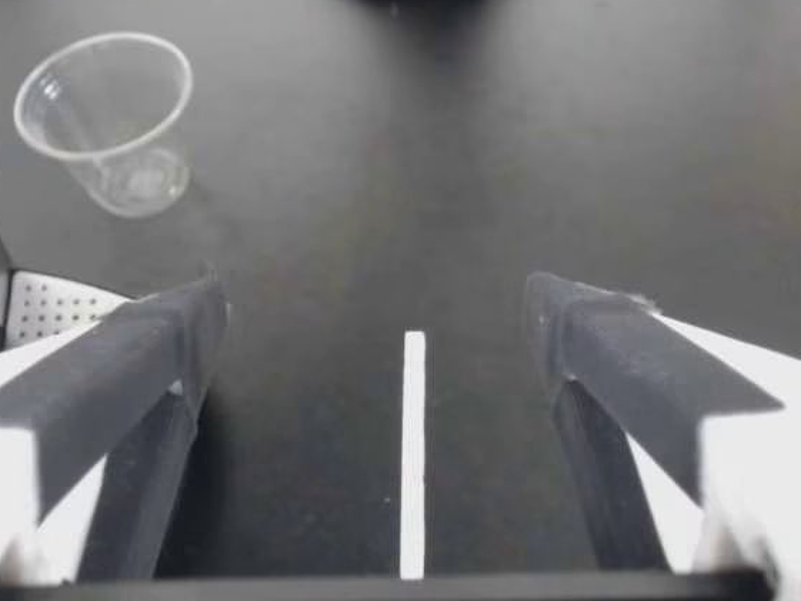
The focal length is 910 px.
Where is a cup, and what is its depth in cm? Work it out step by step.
Pixel: (109, 116)
Opposite edges: (99, 206), (105, 34)
Apparent size = sqrt((105 - 99)^2 + (206 - 34)^2) = 172 px
Actual size: about 9.4 cm
Distance from the camera = focal length * actual size / apparent size = 910 * 9.4 / 172 = 49.7 cm
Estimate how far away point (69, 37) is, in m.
0.606
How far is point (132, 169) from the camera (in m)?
0.470
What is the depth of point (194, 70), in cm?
57.6
